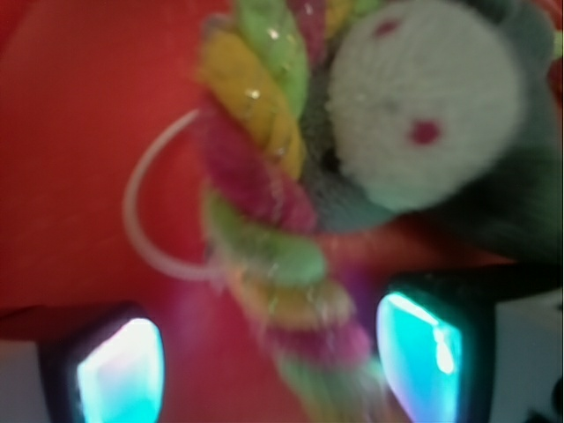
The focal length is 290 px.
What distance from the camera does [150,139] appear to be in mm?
78

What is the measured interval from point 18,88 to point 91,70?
0.068ft

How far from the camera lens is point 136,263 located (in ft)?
0.259

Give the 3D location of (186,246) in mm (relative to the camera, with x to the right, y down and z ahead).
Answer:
(-22, 8, 79)

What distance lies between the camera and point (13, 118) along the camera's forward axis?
7.2cm

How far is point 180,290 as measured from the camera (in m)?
0.080

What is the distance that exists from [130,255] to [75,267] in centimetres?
1.5

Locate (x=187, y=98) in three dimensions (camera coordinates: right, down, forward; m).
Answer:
(-0.022, -0.032, 0.078)

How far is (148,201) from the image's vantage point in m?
0.079

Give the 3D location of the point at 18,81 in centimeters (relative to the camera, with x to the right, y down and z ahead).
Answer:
(-6.8, -3.7, 7.2)

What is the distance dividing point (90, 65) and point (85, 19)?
1.4 cm

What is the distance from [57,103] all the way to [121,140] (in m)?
0.020

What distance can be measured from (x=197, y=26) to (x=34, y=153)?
0.184 feet

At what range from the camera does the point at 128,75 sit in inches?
3.05

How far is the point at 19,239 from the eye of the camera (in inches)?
2.88

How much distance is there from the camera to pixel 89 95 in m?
0.076

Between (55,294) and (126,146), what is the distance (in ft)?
0.145

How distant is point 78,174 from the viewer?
0.076 meters
